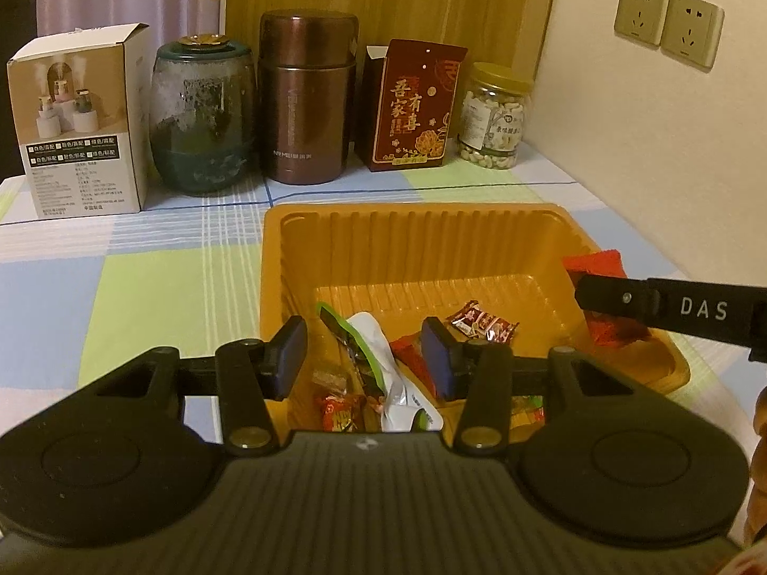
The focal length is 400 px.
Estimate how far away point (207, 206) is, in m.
0.393
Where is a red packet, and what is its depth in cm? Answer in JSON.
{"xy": [596, 265], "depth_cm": 19.5}
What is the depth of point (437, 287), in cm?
33.2
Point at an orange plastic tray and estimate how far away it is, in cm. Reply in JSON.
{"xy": [419, 214], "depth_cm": 31.2}
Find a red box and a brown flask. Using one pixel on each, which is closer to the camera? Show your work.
Red box: pixel (414, 106), depth ≈ 45.6 cm
Brown flask: pixel (305, 101), depth ≈ 40.2 cm
Depths: 40.2 < 45.6
Answer: brown flask
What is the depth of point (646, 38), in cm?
38.6
